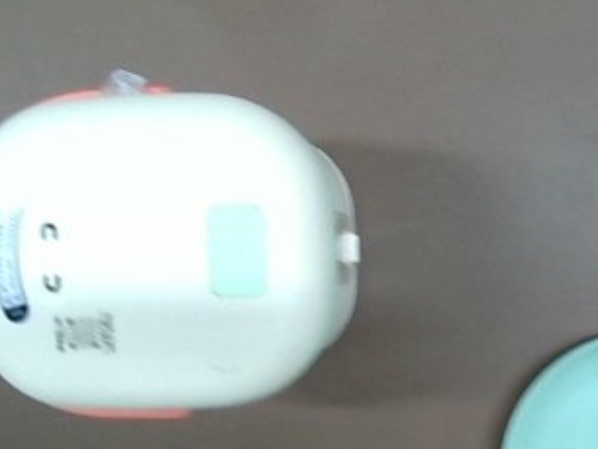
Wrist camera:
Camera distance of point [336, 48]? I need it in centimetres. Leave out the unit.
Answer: 56.1
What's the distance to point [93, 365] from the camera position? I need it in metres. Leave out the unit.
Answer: 0.397
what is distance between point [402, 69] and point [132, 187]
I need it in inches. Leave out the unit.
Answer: 9.5
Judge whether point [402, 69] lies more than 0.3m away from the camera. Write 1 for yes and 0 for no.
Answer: 1
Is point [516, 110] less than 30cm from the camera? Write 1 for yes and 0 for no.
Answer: 0
